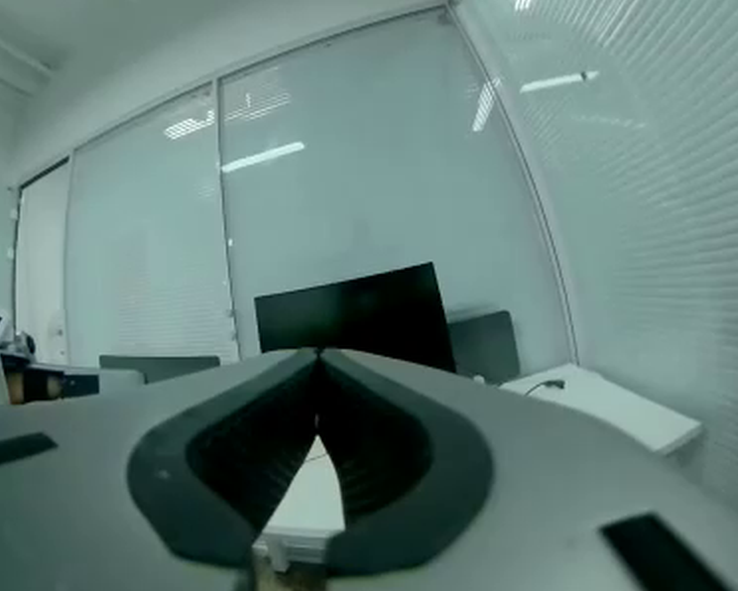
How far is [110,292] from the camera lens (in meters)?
1.302

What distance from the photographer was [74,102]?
131.3 centimetres

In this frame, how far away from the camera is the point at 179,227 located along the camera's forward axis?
122.7 centimetres

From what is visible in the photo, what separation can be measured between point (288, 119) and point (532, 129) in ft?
3.312

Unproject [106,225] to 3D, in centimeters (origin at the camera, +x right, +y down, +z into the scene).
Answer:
(-149.6, -31.5, 129.3)

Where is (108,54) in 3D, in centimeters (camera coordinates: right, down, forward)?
(-199.6, -174.0, 125.2)

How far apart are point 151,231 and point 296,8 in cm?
145.4

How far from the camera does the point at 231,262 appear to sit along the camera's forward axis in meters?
1.200

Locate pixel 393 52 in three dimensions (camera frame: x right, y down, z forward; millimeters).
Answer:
(157, -1075, 1075)

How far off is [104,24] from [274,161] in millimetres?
2506

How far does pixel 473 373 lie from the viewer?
1067 mm

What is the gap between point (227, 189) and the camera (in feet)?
3.903

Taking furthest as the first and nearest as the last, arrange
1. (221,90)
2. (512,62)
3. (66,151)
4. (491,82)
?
1. (66,151)
2. (221,90)
3. (491,82)
4. (512,62)

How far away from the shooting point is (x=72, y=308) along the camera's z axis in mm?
1351

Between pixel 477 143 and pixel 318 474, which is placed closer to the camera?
pixel 318 474

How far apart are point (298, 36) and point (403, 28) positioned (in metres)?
0.541

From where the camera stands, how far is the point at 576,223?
883 millimetres

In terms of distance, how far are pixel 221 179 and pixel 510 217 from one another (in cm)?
124.5

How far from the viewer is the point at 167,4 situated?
1.170m

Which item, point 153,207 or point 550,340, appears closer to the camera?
point 550,340

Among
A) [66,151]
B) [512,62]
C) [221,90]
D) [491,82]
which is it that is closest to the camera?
[512,62]

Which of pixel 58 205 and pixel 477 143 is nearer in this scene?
pixel 477 143

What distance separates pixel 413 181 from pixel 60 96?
303.2cm
